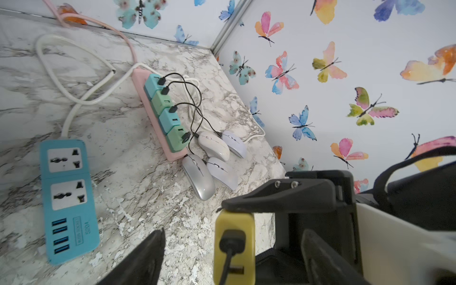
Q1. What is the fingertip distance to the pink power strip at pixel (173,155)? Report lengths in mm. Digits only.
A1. 291

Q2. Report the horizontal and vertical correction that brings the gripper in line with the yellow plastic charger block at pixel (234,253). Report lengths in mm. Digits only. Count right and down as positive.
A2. (+2, +5)

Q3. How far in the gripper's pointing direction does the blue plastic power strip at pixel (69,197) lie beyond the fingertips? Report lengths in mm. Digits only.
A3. 105

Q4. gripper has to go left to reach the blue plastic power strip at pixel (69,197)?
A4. Yes.

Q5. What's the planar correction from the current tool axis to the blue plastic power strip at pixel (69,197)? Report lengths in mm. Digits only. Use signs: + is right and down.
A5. (-223, +72)

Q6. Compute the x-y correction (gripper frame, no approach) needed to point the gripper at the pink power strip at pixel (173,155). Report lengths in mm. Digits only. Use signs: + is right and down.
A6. (-125, +92)

